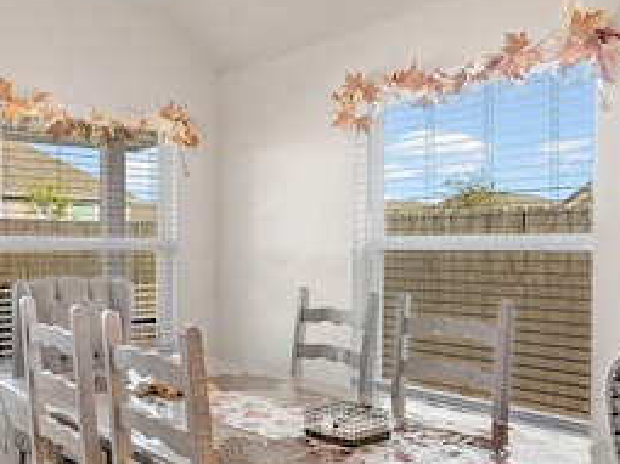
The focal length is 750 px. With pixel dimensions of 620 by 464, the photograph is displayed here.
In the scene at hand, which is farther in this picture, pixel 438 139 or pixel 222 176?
pixel 222 176

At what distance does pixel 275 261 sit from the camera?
13.0 feet

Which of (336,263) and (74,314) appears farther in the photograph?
(336,263)

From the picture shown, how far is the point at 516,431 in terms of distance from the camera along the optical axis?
2.19 metres

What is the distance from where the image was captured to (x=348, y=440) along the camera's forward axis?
6.46 feet

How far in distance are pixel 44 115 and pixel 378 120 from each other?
5.21 ft

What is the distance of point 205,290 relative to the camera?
4228 millimetres

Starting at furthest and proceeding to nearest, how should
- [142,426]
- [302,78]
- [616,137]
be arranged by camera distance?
[302,78], [616,137], [142,426]

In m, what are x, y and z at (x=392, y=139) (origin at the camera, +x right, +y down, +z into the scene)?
(0.36, -0.42, 3.52)

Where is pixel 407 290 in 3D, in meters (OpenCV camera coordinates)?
(0.42, 0.27, 3.46)

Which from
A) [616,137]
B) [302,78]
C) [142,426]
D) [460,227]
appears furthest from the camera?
[302,78]

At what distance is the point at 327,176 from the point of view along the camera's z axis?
12.2 feet

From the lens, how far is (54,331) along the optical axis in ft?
6.48

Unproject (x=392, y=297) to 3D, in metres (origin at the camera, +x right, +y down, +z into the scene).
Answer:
(0.37, 0.31, 3.55)

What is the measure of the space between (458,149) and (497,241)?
437mm

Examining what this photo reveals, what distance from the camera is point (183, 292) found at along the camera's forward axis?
4.12 metres

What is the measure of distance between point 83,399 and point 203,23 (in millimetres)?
2596

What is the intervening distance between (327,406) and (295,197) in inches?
66.7

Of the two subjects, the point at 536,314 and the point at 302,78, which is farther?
the point at 302,78

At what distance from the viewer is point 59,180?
12.1 ft

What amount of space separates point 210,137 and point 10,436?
207cm

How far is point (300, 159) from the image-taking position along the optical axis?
12.6 ft

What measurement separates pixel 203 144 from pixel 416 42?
1.44m
